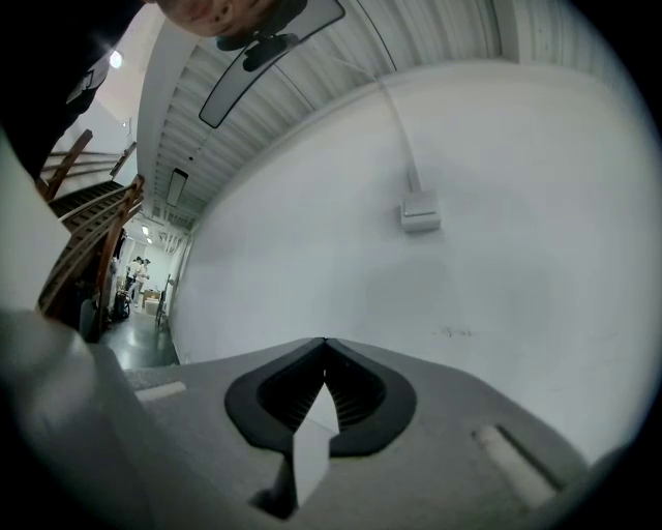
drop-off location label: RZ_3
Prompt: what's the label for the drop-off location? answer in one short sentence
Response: the drop-off location is labeled RZ_3.

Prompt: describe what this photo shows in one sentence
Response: a fisheye view past a gripper with black fingers, facing a white wall with a small white box mounted on it, with a wooden staircase and a hallway off to the left and part of a person's head at the top.

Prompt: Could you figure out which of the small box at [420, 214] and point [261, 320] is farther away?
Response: point [261, 320]

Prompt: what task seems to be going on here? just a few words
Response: gripping a thin white piece

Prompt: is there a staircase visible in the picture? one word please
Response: yes

